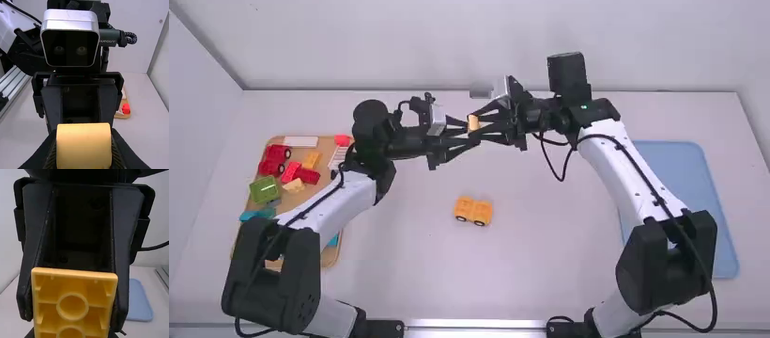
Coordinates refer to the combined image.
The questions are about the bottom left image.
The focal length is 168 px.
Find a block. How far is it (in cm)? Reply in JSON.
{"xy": [72, 318], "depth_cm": 7.1}
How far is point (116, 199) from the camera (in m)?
0.095
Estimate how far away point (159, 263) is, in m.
0.875
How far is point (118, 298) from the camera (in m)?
0.067
